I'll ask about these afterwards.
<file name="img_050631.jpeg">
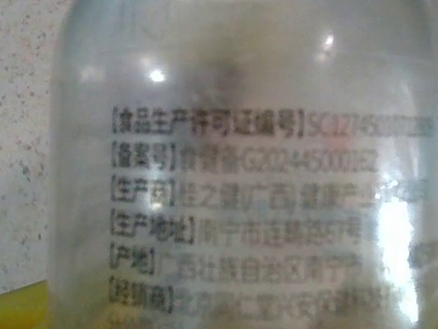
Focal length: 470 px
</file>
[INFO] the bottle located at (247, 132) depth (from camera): 4.6 cm
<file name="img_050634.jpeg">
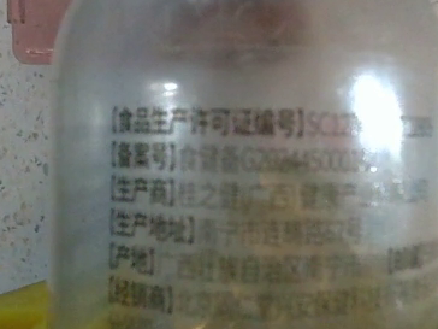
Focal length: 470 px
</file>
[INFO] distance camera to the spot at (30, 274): 18.3 cm
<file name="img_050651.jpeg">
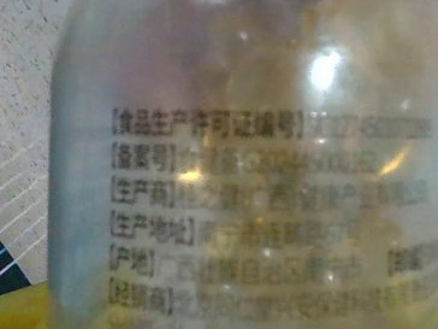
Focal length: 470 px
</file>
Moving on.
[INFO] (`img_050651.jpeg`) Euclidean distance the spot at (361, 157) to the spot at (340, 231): 0.8 cm
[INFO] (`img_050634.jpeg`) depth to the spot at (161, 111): 4.8 cm
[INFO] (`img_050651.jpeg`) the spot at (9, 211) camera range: 38.7 cm
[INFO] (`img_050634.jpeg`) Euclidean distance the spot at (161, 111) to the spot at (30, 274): 15.7 cm
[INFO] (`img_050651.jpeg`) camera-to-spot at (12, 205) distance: 37.0 cm
